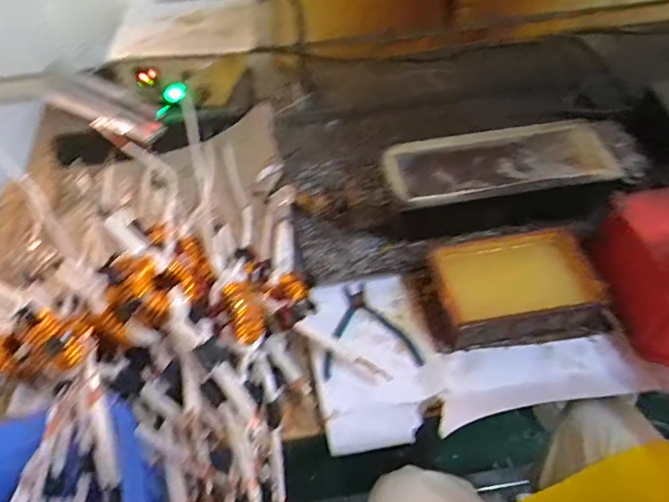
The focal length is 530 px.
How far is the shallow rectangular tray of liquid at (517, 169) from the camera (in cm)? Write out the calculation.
Edges: (385, 179), (607, 146)
Physical span ~ 34.3 cm
Span in the image = sqrt((607 - 385)**2 + (179 - 146)**2) = 224 px
Distance = focal length * physical span / span in the image = 530 * 34.3 / 224 = 81.2 cm
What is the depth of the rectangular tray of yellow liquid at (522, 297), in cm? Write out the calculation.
Edges: (416, 304), (599, 276)
Physical span ~ 24.8 cm
Span in the image = sqrt((599 - 416)**2 + (304 - 276)**2) = 185 px
Distance = focal length * physical span / span in the image = 530 * 24.8 / 185 = 71.0 cm
